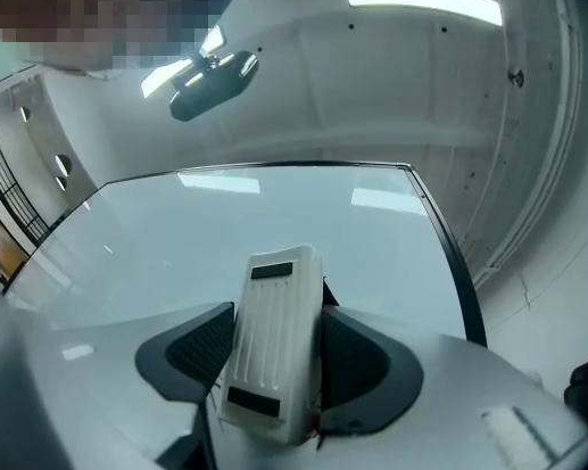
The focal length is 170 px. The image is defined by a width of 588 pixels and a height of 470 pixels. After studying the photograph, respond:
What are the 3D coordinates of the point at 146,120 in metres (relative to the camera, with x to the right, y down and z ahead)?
(-1.940, -1.507, 1.499)

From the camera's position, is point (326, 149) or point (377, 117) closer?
point (377, 117)

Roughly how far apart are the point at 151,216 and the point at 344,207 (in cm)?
35.0

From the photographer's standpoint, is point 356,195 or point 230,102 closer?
point 356,195

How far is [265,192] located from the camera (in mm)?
273

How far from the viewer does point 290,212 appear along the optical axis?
229 mm

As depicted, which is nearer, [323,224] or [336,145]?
[323,224]

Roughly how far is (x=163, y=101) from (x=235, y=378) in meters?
2.617

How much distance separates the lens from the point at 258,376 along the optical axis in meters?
0.075

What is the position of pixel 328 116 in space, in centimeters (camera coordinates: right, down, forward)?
(45.5, -146.8, 186.3)

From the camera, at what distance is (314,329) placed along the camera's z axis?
8.6 cm

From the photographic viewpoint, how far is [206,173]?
14.74 inches

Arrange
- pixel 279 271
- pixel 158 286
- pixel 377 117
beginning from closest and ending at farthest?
pixel 279 271 → pixel 158 286 → pixel 377 117

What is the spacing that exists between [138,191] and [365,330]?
23.86 inches

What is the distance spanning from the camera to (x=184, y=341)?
0.201ft

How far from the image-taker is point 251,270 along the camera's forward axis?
4.15 inches

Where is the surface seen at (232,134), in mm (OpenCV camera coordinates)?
(-921, -1527, 2258)

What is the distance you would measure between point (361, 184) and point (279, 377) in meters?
0.263

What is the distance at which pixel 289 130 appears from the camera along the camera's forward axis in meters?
2.100

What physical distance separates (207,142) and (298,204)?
2.857 meters

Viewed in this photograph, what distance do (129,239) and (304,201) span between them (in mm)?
315

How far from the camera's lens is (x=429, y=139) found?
1.721 meters

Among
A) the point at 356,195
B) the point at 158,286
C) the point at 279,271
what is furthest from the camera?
the point at 356,195
